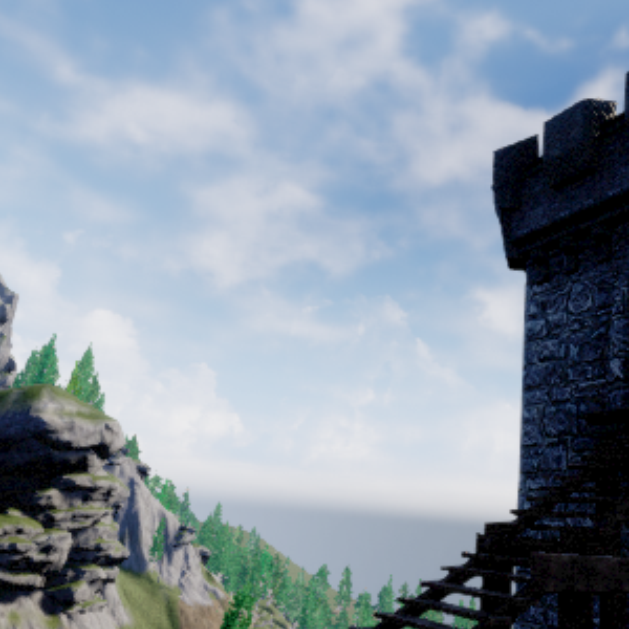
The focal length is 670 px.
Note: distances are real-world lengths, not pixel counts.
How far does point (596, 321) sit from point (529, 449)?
11.5ft

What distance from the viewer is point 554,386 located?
50.5 ft

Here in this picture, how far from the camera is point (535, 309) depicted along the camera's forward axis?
1663 centimetres

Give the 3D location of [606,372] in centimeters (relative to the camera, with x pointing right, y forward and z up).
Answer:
(656, 1406, -129)

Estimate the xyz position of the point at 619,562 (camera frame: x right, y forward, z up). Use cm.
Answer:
(358, 731, -290)

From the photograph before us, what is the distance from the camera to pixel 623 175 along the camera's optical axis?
14342 mm

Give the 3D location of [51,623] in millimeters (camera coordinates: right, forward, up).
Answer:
(-29228, 82351, -35659)

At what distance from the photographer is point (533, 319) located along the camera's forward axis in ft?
54.5

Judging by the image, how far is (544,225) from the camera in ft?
53.5

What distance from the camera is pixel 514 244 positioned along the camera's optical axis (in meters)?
17.3

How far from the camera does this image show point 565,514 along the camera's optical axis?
28.2 feet

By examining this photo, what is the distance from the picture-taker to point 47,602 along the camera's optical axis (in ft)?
278

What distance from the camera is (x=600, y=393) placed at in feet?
46.2
